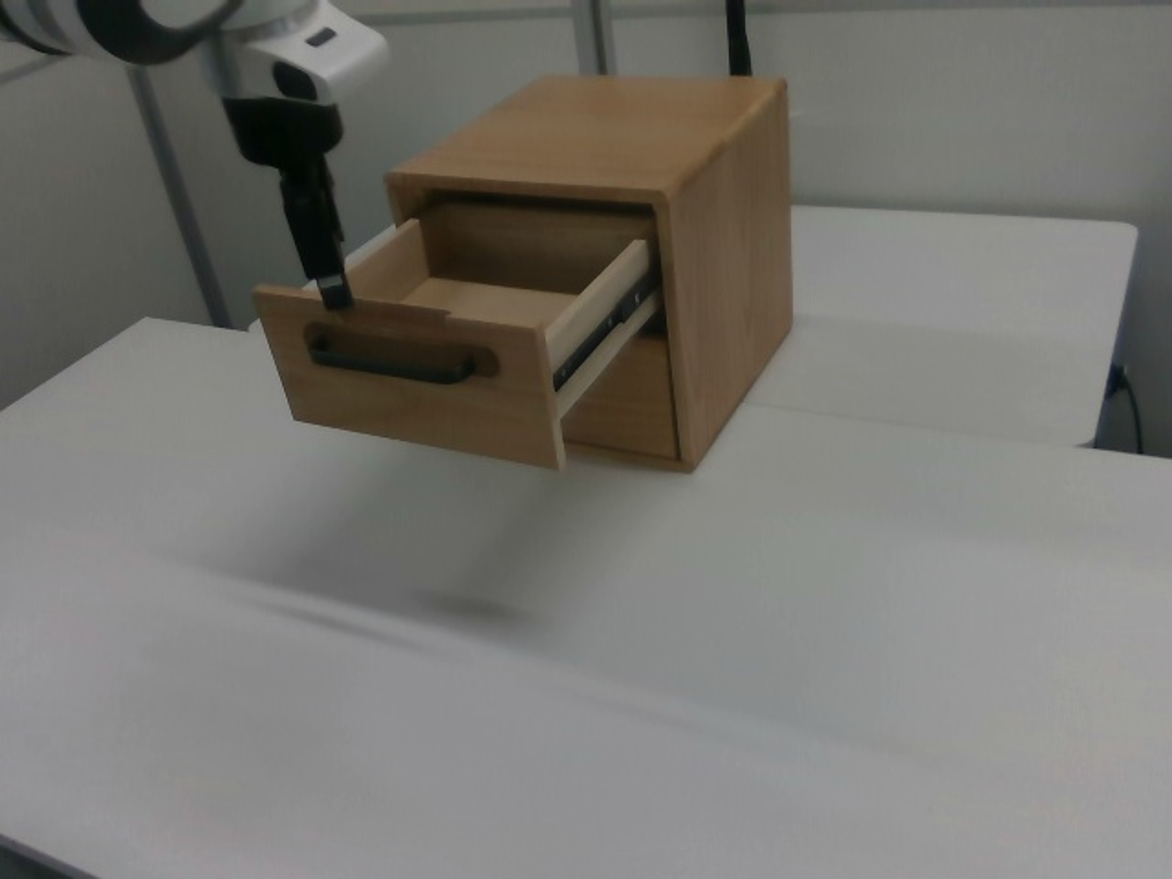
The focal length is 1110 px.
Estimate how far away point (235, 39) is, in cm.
69.3
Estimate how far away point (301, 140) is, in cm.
75.5
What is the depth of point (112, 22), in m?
0.601
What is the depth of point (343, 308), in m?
0.837
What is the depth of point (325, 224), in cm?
76.4
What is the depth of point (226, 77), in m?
0.714
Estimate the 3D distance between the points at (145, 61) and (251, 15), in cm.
8.4
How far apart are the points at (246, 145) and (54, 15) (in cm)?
16.9
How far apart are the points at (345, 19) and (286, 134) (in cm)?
8.5
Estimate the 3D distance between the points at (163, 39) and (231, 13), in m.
0.073
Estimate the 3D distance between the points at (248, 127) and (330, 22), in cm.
9.1
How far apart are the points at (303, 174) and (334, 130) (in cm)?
3.8
